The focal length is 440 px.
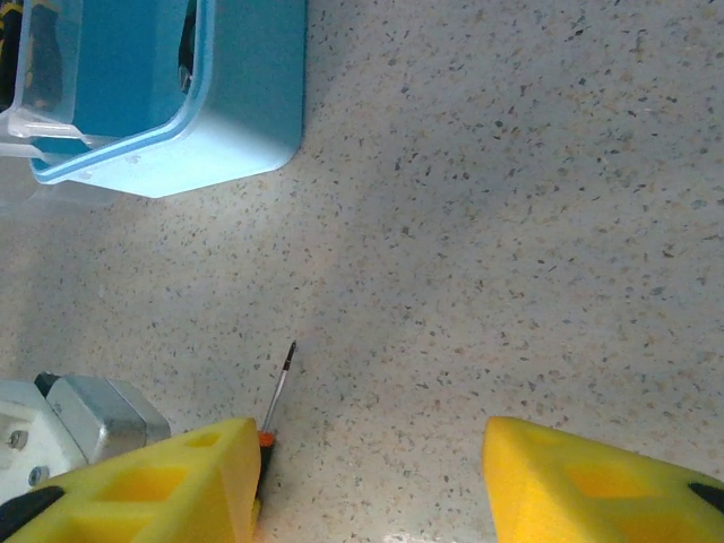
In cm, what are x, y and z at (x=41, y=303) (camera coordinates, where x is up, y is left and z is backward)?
(-2.4, 27.8, -37.8)

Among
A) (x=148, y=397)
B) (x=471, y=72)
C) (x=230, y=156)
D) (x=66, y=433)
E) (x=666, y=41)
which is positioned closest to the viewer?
(x=66, y=433)

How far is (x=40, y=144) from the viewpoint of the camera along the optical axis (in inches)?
9.25

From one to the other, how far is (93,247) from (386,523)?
0.973 feet

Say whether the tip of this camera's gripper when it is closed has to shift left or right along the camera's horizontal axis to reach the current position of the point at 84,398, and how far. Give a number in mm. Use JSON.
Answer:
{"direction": "left", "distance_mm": 88}

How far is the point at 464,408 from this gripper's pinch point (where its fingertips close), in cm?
9.5

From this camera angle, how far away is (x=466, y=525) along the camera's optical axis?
0.565ft

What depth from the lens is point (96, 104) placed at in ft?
0.833

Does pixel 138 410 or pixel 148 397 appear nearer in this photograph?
pixel 138 410

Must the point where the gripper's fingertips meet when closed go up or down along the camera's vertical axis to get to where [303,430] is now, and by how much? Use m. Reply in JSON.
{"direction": "down", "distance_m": 0.042}

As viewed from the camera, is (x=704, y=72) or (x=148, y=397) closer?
(x=704, y=72)

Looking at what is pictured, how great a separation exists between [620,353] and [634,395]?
0.014 m

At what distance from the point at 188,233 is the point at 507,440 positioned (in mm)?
252

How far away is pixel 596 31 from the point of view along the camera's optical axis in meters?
0.165

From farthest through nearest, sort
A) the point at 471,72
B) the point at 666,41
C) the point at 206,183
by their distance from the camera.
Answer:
the point at 206,183, the point at 471,72, the point at 666,41

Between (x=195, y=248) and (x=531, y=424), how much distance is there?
24.0 cm

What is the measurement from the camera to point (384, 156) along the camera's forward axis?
0.688 ft

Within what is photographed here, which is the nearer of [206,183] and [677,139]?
[677,139]

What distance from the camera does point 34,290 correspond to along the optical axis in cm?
38.7

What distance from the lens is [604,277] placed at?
0.156 metres

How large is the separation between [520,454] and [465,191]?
0.132 m

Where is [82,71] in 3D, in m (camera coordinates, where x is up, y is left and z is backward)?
(0.112, 0.155, -0.241)

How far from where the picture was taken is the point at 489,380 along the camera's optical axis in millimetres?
174

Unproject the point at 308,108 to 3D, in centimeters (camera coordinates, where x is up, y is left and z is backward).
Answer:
(9.1, 3.0, -23.8)

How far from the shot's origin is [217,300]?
261mm

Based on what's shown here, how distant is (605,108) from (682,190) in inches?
1.59

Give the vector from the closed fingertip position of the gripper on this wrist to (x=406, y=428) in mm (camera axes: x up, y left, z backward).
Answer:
(-31, -17, -97)
